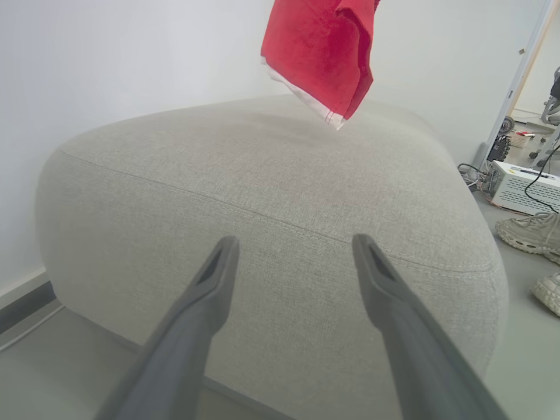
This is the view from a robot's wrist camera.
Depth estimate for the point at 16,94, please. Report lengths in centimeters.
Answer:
38.7
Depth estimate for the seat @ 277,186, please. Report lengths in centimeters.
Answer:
27.3
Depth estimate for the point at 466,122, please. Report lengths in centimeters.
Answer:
125.0
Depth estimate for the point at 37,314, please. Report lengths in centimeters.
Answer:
50.1
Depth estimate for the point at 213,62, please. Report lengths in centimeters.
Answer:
71.4
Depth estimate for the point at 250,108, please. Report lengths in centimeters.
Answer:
50.4
